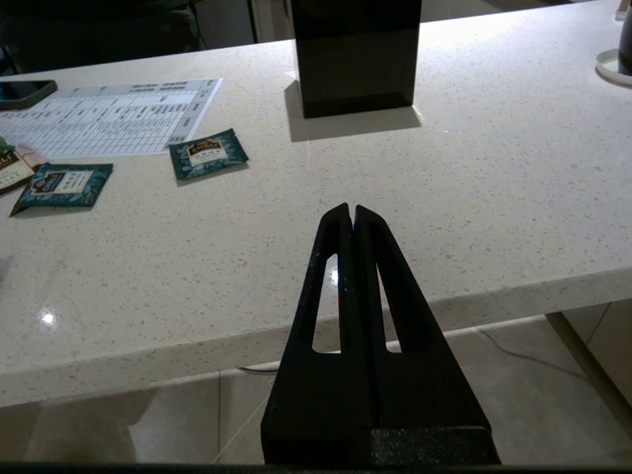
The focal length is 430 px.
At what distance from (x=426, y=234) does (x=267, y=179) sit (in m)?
0.168

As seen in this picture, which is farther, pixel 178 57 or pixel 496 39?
pixel 178 57

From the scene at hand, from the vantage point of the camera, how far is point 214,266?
343 mm

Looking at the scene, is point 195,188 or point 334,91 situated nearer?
point 195,188

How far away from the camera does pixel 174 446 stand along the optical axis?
1098mm

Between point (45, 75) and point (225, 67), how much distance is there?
0.316 metres

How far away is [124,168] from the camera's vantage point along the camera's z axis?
468mm

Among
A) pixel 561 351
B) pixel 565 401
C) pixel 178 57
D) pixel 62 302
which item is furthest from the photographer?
pixel 561 351

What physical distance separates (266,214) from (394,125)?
0.657 feet

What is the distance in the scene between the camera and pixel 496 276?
1.020 feet

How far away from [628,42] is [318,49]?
366 mm

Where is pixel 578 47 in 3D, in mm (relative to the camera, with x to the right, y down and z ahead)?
(378, -274, 625)

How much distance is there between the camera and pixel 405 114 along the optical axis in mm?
509

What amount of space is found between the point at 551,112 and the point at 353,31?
0.239 metres

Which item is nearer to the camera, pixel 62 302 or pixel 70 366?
pixel 70 366

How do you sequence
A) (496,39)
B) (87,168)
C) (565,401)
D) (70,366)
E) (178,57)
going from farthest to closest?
(565,401)
(178,57)
(496,39)
(87,168)
(70,366)

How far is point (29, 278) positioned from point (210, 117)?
0.938ft

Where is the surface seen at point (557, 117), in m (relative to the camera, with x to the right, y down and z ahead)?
(0.266, -0.132, 0.478)

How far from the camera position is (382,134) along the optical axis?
0.478 metres

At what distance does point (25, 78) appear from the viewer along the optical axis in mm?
714

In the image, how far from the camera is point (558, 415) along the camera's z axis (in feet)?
3.534

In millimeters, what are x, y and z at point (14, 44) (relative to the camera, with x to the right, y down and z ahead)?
(-556, -355, 797)

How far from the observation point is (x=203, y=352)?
0.977 ft
